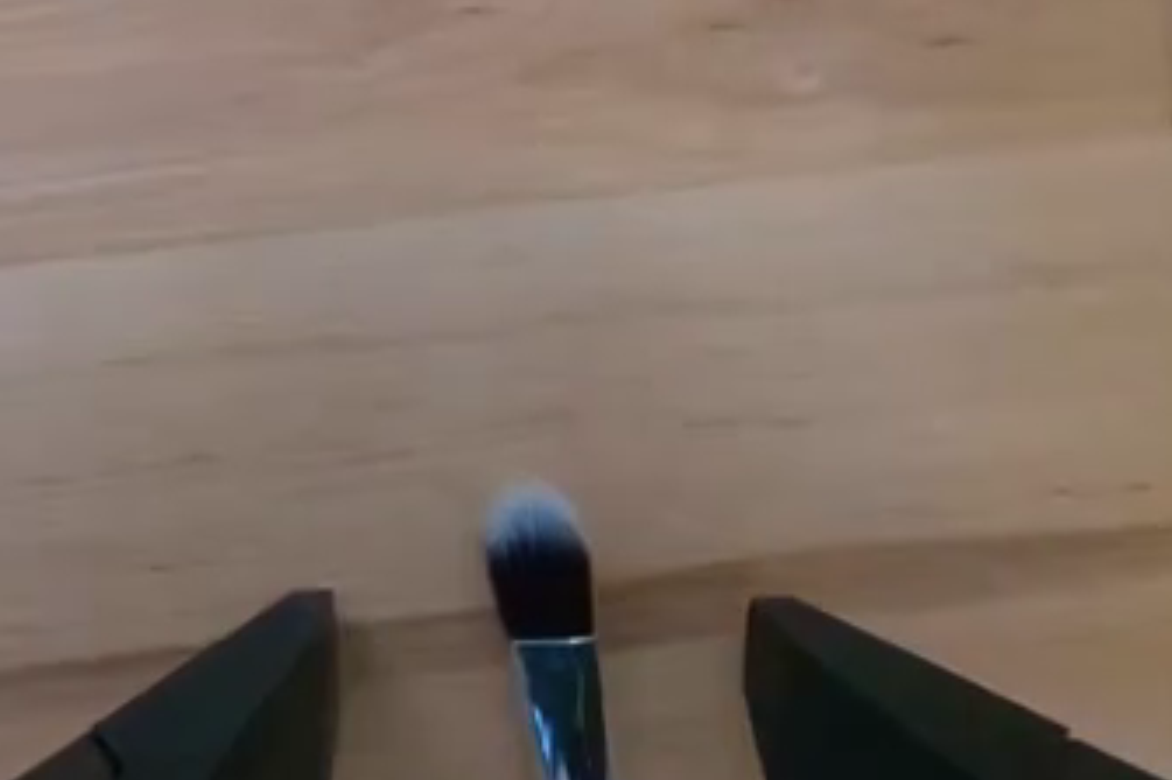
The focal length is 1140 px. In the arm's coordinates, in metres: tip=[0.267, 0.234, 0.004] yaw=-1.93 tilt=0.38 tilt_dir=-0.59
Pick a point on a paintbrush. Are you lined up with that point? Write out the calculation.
Paintbrush: pixel (561, 746)
Going straight down, the gripper lands at: (545, 638)
Gap right in the image ~ 0.001 m
Gap up in the image ~ -0.008 m
Image right, in the arm's axes = (cos(yaw), sin(yaw)) = (cos(-1.93), sin(-1.93)) = (-0.352, -0.936)
Image up, in the arm's axes = (-sin(yaw), cos(yaw)) = (0.936, -0.352)
Move = gap right * image right + gap up * image up = 0.001 * (-0.352, -0.936) + (-0.008) * (0.936, -0.352) = (-0.008, 0.002) m
Goal = tip + move = (0.267, 0.234) + (-0.008, 0.002) = (0.259, 0.236) m
Length of the move = sqrt((-0.008)**2 + 0.002**2) = 0.008 m
Lined up (within 0.02 m)? 0.008 < 0.02, so yes
